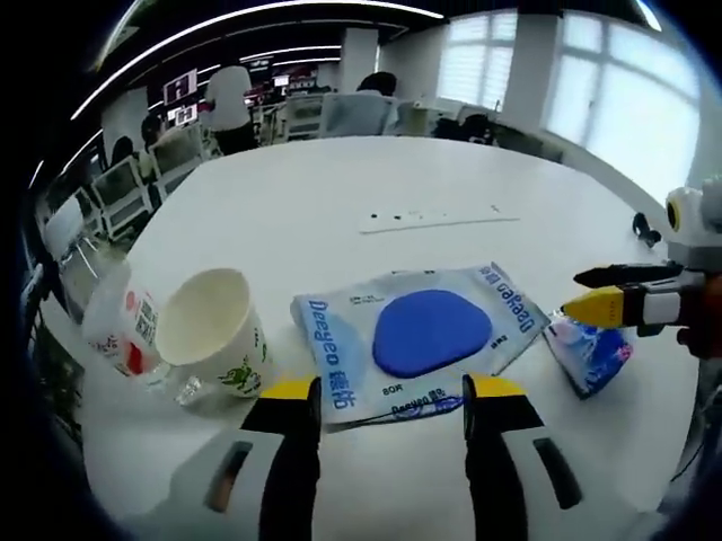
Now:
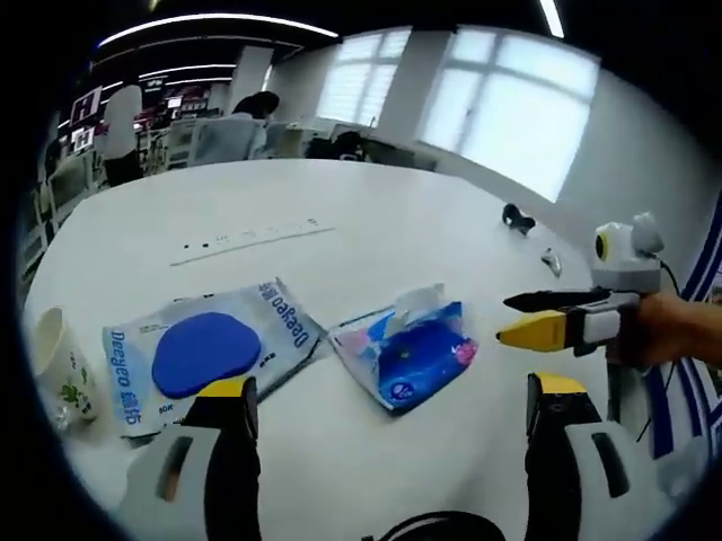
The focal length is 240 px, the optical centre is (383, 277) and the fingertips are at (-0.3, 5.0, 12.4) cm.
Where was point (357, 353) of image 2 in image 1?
[564, 342]
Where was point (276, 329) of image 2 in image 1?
[504, 314]
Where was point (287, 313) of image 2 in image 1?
[512, 299]
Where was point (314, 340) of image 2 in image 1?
[538, 328]
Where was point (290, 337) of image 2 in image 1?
[516, 322]
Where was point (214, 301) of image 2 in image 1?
[438, 278]
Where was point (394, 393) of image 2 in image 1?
[588, 381]
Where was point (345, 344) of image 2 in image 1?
[557, 333]
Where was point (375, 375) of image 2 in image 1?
[585, 365]
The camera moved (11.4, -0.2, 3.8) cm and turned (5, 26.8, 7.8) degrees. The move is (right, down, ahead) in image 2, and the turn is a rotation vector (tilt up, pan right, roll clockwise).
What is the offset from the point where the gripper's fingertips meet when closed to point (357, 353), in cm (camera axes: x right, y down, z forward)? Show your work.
In image 1: (564, 342)
Lens distortion: too large to triangulate
Depth by eye ≈ 19.5 cm
Right of the camera ≈ -2.3 cm
Down from the camera ≈ 6.4 cm
Offset = (right, down, depth) - fingertips = (-2.3, 6.4, 19.5) - (-0.3, 5.0, 12.4) = (-2.0, 1.4, 7.1) cm
Would the fingertips close on that exact spot? no
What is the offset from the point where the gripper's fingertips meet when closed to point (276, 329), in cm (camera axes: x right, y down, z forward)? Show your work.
In image 1: (504, 314)
Lens distortion: too large to triangulate
Depth by eye ≈ 20.4 cm
Right of the camera ≈ -10.0 cm
Down from the camera ≈ 4.8 cm
Offset = (right, down, depth) - fingertips = (-10.0, 4.8, 20.4) - (-0.3, 5.0, 12.4) = (-9.7, -0.2, 8.0) cm
Would the fingertips close on that exact spot? no
